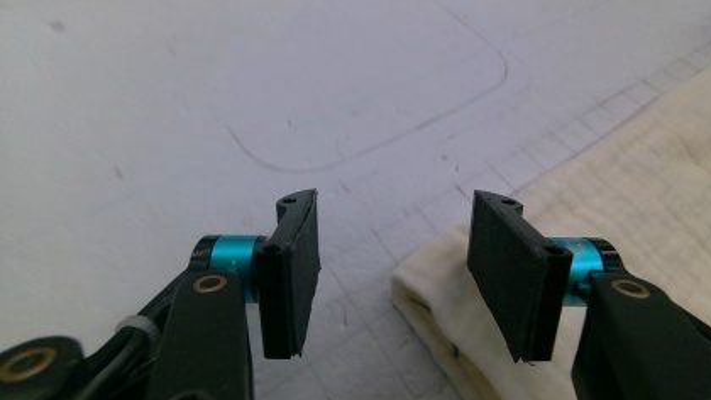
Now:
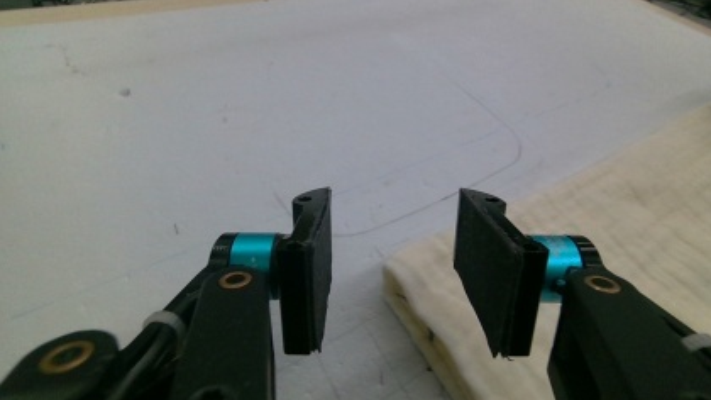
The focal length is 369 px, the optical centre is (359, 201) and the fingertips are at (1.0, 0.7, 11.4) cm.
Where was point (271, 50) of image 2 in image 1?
out of view
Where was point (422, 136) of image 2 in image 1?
[396, 60]
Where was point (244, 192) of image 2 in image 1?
[195, 130]
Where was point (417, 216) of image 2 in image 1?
[388, 147]
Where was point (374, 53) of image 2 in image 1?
out of view
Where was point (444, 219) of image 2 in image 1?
[419, 149]
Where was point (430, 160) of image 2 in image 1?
[405, 86]
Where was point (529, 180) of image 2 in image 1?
[516, 103]
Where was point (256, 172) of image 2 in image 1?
[208, 107]
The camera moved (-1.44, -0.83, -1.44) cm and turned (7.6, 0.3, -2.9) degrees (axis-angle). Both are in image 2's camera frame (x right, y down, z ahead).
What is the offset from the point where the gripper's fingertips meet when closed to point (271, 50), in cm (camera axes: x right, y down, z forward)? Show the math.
Match in image 1: out of view, so can't triangulate
Depth ~ 24.8 cm
Right of the camera ~ -5.9 cm
Down from the camera ~ -10.3 cm
From the fingertips = (right, down, depth) - fingertips = (-5.9, -10.3, 24.8) - (1.0, 0.7, 11.4) = (-6.9, -11.0, 13.4) cm
Between the fingers? no
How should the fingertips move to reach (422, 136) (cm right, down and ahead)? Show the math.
Match in image 1: (396, 60)
Lens distortion: small
With the camera's turn undone = (396, 60) rotated by (-7.6, -0.3, 2.9) degrees = (398, 116)
Disparity in x = 398 - 422 = -24 px
Pixels from centre = 398 - 359 = 39 px
Depth = (focal length * move right - pixels from centre * move ahead) / disparity = (369 * (-1.44) - 39 * (-1.44)) / (-24) = (-531.36 - (-56.16)) / (-24) = -475.2 / (-24) = 19.8 cm
Right of the camera = (x - centre x) * depth / focal length = (422 - 359) * 19.8 / 369 = 3.4 cm
Down from the camera = (y - centre y) * depth / focal length = (136 - 201) * 19.8 / 369 = -3.5 cm
From the fingertips = (right, down, depth) - fingertips = (3.4, -3.5, 19.8) - (1.0, 0.7, 11.4) = (2.4, -4.2, 8.4) cm
Between the fingers? no
